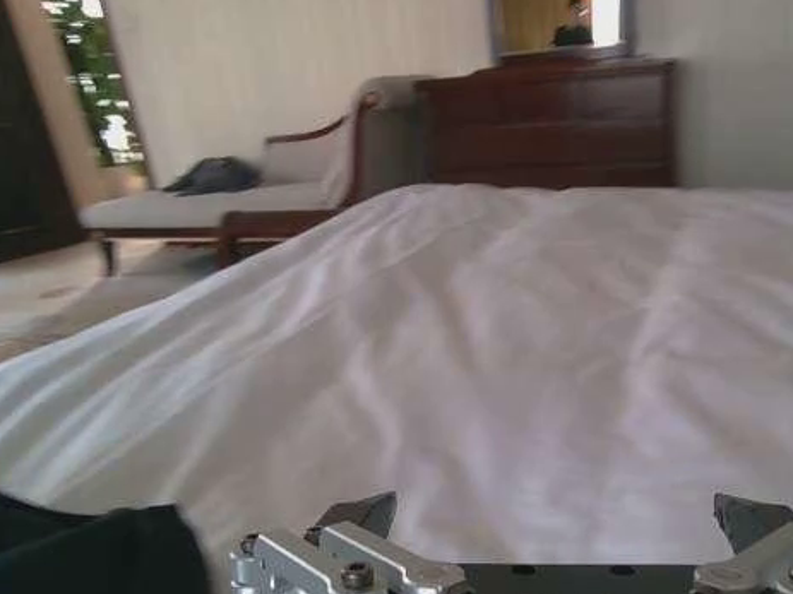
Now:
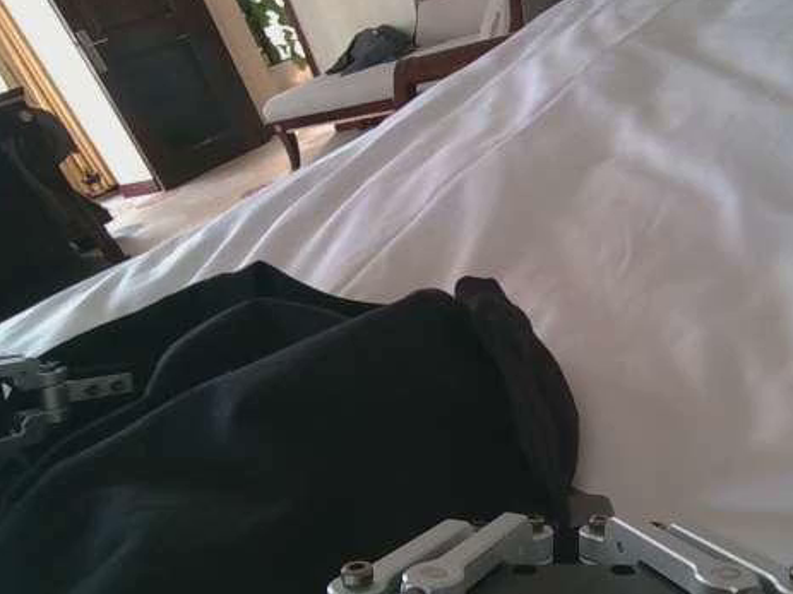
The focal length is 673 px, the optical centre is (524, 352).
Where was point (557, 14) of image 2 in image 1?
[370, 209]
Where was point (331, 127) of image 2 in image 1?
[156, 242]
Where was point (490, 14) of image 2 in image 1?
[333, 171]
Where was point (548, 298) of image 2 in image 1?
[239, 510]
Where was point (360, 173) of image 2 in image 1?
[137, 353]
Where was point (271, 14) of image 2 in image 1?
[114, 119]
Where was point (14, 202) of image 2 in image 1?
out of view
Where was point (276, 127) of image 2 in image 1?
[94, 233]
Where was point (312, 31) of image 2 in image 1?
[155, 145]
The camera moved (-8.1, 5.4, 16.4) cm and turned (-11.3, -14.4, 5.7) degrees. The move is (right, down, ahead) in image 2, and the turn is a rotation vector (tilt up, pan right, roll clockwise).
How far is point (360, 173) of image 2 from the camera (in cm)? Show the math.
Match in image 1: (137, 353)
Lens distortion: small
With the camera's turn undone = (137, 353) rotated by (11.3, 14.4, -5.7) degrees = (329, 252)
Disparity in y = 252 − 173 = 79 px
Pixels from centre = 252 − 352 = -100 px
Depth = (focal length × move down − pixels from centre × move ahead) / disparity = (673 × 5.4 − (-100) × 16.4) / 79 = (3634.2 − (-1640)) / 79 = 5274.2 / 79 = 66.8 cm
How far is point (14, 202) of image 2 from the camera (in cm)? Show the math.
Match in image 1: out of view, so can't triangulate
Depth by eye ≈ 265.7 cm
